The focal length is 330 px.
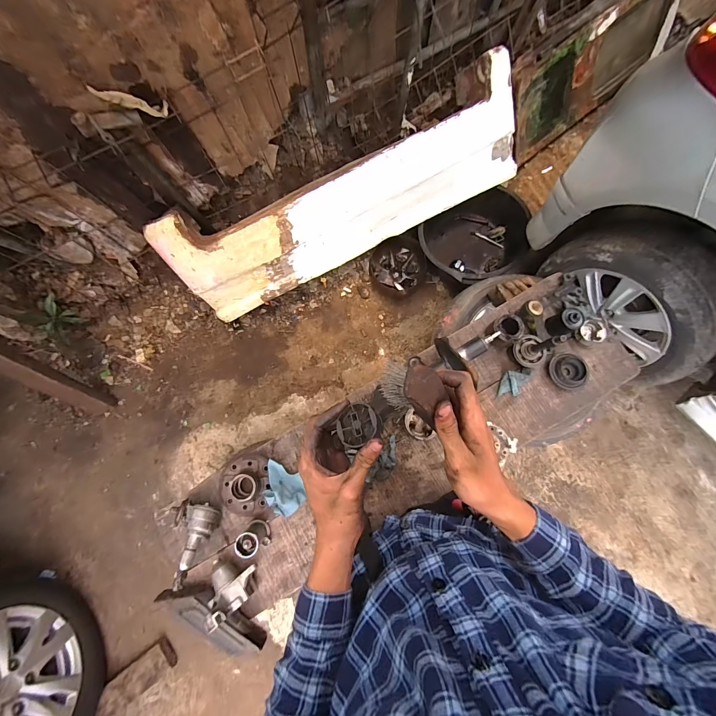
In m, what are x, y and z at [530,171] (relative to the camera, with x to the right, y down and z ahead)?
(0.796, -0.862, 1.507)

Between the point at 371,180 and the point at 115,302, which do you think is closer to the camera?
the point at 371,180

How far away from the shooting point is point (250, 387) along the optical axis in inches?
54.06

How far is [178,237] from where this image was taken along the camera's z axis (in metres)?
1.028

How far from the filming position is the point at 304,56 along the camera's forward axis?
0.984 meters

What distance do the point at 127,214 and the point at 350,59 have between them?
0.924 m

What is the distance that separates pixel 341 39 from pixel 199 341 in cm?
119.7

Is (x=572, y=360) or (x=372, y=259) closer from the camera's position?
(x=572, y=360)

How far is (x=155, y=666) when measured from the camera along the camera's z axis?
109.9cm

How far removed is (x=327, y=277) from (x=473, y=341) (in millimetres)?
830

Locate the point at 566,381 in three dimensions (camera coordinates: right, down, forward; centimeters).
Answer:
(53.7, 5.9, 84.0)

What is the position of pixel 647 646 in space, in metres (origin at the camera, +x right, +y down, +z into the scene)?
(0.258, 0.258, 0.291)

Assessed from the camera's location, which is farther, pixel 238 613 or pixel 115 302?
pixel 115 302

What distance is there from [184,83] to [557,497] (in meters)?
1.806

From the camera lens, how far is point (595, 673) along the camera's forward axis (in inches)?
8.28

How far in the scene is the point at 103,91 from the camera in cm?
74.4

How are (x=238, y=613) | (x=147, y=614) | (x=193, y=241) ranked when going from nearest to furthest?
1. (x=238, y=613)
2. (x=193, y=241)
3. (x=147, y=614)

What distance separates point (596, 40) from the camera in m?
1.295

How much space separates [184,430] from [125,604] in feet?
2.040

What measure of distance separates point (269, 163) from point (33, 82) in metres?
0.642

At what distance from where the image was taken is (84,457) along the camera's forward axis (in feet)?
4.252

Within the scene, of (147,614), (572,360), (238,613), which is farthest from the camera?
(147,614)

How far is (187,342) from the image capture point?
139.3 centimetres
